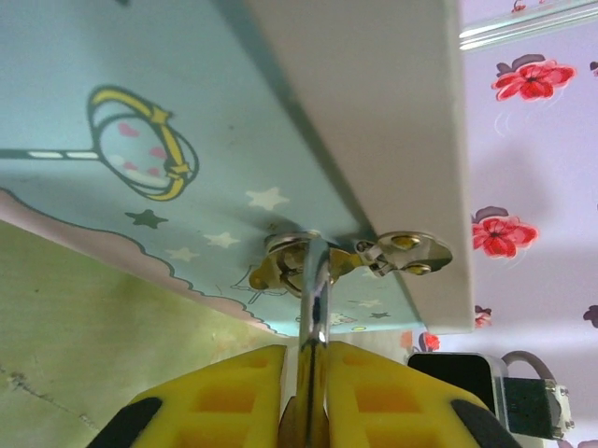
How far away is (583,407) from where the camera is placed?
1.714 ft

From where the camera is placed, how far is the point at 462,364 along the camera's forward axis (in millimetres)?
173

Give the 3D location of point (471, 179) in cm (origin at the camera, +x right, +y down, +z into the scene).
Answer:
(30.2, -7.7, 64.0)

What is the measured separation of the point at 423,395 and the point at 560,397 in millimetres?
152

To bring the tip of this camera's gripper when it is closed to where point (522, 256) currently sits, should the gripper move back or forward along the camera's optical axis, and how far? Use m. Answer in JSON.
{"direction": "forward", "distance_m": 0.492}

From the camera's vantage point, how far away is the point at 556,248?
22.45 inches

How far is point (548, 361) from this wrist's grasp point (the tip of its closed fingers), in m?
0.615

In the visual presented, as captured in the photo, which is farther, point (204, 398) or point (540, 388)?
point (540, 388)

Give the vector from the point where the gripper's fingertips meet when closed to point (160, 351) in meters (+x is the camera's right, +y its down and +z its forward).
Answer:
(-0.042, 0.008, 0.014)

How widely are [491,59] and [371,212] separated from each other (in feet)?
2.446

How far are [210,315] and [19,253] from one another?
6.7cm

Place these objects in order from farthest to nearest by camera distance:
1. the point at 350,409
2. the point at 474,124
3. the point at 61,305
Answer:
1. the point at 474,124
2. the point at 61,305
3. the point at 350,409

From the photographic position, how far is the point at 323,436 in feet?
0.230

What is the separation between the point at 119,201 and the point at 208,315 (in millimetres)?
76

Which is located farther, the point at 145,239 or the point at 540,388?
the point at 540,388

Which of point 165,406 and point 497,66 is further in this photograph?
point 497,66

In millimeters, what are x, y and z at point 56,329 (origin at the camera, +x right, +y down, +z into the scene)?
(-55, 24, 82)

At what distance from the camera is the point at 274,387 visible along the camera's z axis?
68mm

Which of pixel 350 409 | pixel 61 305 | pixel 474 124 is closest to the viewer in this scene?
pixel 350 409

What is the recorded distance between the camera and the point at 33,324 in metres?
0.078

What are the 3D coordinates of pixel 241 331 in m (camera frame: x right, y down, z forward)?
(-0.023, 0.044, 0.148)

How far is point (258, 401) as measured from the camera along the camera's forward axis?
0.064 meters

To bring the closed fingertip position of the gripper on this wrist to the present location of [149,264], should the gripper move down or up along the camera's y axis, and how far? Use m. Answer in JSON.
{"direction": "up", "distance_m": 0.020}

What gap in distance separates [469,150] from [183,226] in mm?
677

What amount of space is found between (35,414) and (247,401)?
0.153ft

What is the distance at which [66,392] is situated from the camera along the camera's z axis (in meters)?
0.083

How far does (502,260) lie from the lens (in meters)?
0.598
